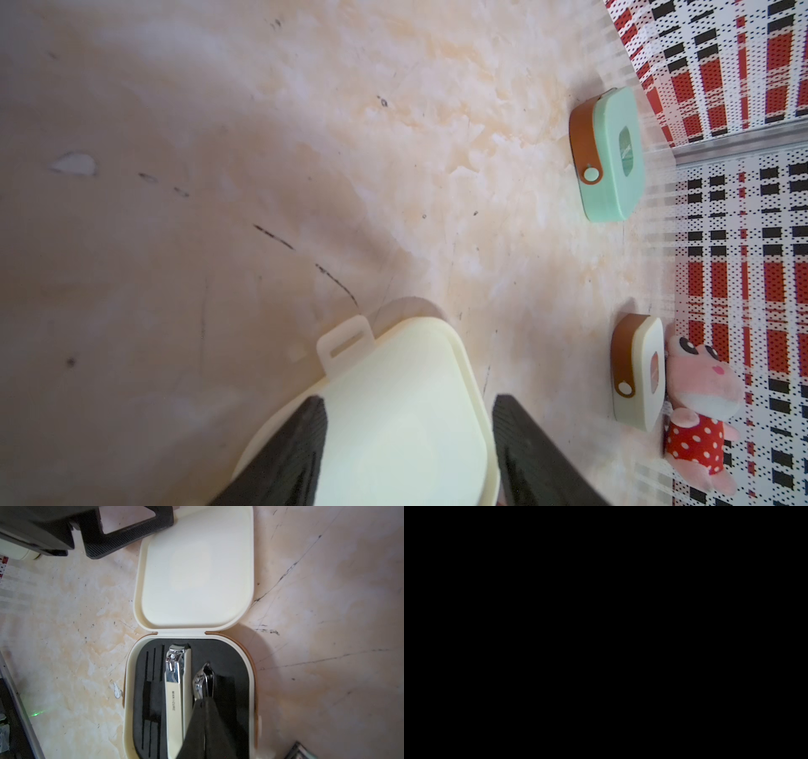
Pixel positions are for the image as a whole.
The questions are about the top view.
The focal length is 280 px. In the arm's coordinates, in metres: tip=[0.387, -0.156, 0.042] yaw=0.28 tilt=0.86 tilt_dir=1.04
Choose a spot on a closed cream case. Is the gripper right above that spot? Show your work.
Closed cream case: at (637, 372)
Spot straight below the gripper: (366, 387)
Error right in the picture ≈ 0.310 m
Error up in the picture ≈ -0.051 m, after correcting for the viewing angle (in raw pixels, the point is above the landing spot)
Picture right, in the arm's axes = (cos(yaw), sin(yaw)) = (cos(0.28), sin(0.28)) = (0.961, 0.276)
Picture up, in the arm's axes = (-sin(yaw), cos(yaw)) = (-0.276, 0.961)
Move = error right * picture right + error up * picture up = 0.310 * (0.961, 0.276) + (-0.051) * (-0.276, 0.961) = (0.312, 0.037) m
Goal = tip + move = (0.387, -0.156) + (0.312, 0.037) = (0.699, -0.119) m
Distance to move = sqrt(0.312^2 + 0.037^2) = 0.314 m
Lined up (within 0.02 m)? 0.314 >= 0.02, so no
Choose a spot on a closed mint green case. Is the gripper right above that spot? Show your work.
Closed mint green case: at (611, 153)
Spot straight below the gripper: (366, 387)
Error right in the picture ≈ 0.215 m
Error up in the picture ≈ 0.137 m
Picture right, in the arm's axes = (cos(yaw), sin(yaw)) = (cos(0.28), sin(0.28)) = (0.961, 0.276)
Picture up, in the arm's axes = (-sin(yaw), cos(yaw)) = (-0.276, 0.961)
Move = error right * picture right + error up * picture up = 0.215 * (0.961, 0.276) + 0.137 * (-0.276, 0.961) = (0.169, 0.191) m
Goal = tip + move = (0.387, -0.156) + (0.169, 0.191) = (0.556, 0.035) m
Distance to move = sqrt(0.169^2 + 0.191^2) = 0.255 m
Lined up (within 0.02 m)? 0.255 >= 0.02, so no
